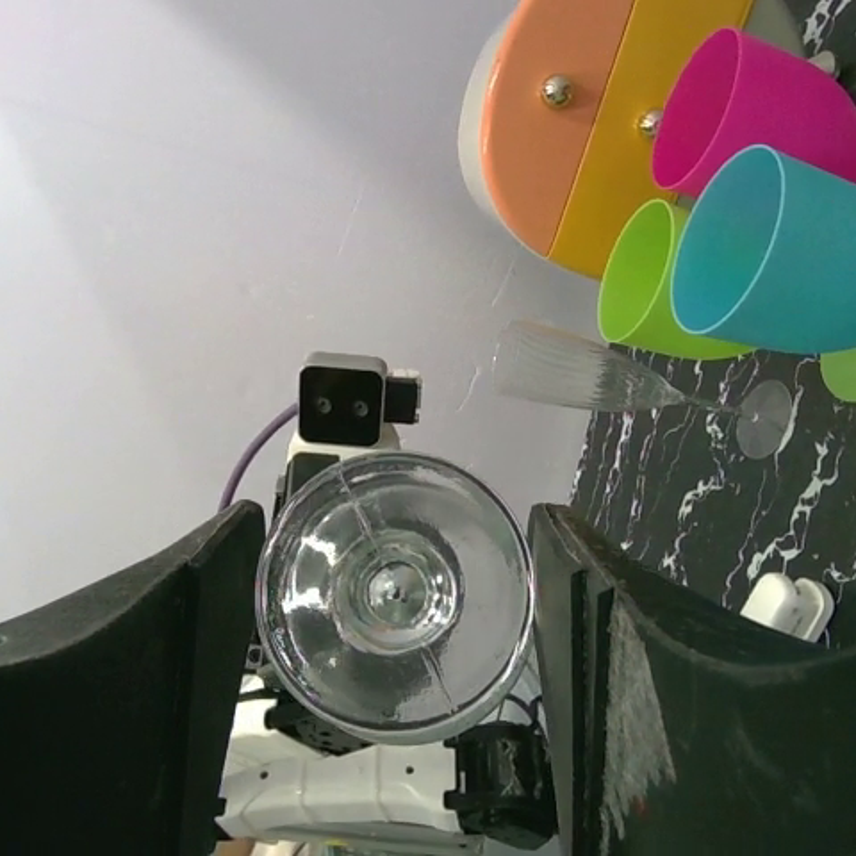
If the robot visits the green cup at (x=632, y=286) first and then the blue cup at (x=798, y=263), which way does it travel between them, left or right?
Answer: Right
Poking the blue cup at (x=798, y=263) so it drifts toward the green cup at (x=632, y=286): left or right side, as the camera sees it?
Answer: Right
